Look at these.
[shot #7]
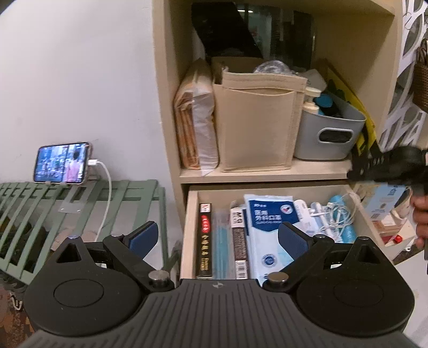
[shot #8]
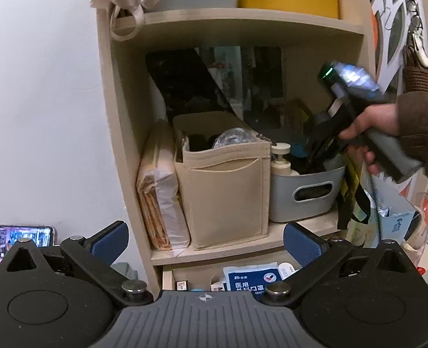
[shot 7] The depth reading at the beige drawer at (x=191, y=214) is 34.0 cm.
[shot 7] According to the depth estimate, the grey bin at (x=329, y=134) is 33.1 cm from the camera.
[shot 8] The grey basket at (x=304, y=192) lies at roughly 40.5 cm from the camera.
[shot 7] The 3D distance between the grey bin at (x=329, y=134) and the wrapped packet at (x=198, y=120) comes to 24.1 cm.
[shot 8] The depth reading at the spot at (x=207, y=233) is 38.2 cm.
